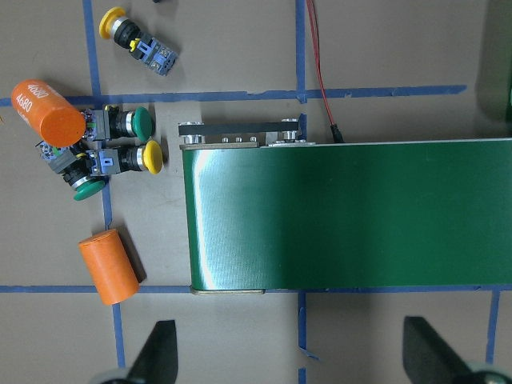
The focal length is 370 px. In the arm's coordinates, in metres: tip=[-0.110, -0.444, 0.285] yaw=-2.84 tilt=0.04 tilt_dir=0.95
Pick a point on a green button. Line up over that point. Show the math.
Green button: pixel (141, 120)
Going straight down, the gripper lands at: (278, 221)
Offset right in the picture: about -0.151 m
Offset up in the picture: about 0.104 m
Picture right, in the arm's axes = (cos(yaw), sin(yaw)) = (cos(-2.84), sin(-2.84)) = (-0.955, -0.297)
Picture up, in the arm's axes = (-sin(yaw), cos(yaw)) = (0.297, -0.955)
Move = offset right * picture right + offset up * picture up = -0.151 * (-0.955, -0.297) + 0.104 * (0.297, -0.955) = (0.175, -0.054) m
New position = tip + move = (-0.110, -0.444) + (0.175, -0.054) = (0.065, -0.498) m
Distance to move = sqrt(0.175^2 + (-0.054)^2) = 0.183 m
Lined up to begin with (within 0.02 m)? 0.183 >= 0.02, so no
